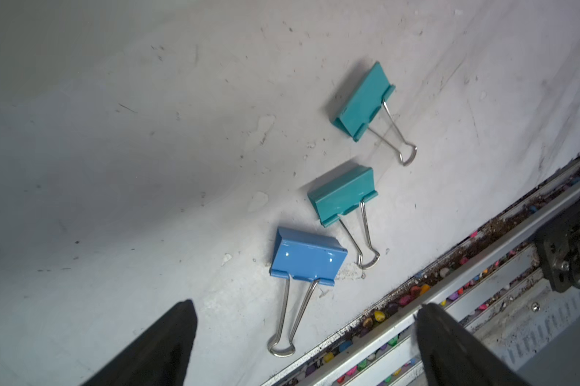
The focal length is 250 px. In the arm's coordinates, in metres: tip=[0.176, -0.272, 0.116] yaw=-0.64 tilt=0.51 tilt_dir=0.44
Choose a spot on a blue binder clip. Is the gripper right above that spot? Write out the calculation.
Blue binder clip: pixel (308, 255)
Spot straight below the gripper: (281, 251)
Error right in the picture ≈ 0.019 m
Error up in the picture ≈ -0.004 m
Picture right, in the arm's axes = (cos(yaw), sin(yaw)) = (cos(-0.64), sin(-0.64)) = (0.802, -0.597)
Picture up, in the arm's axes = (-sin(yaw), cos(yaw)) = (0.597, 0.802)
Move = error right × picture right + error up × picture up = 0.019 × (0.802, -0.597) + (-0.004) × (0.597, 0.802) = (0.013, -0.015) m
Target = tip + move = (0.176, -0.272) + (0.013, -0.015) = (0.189, -0.287) m
Distance to move = √(0.013² + (-0.015)²) = 0.01985 m
Lined up (within 0.02 m)? 0.01985 < 0.02, so yes
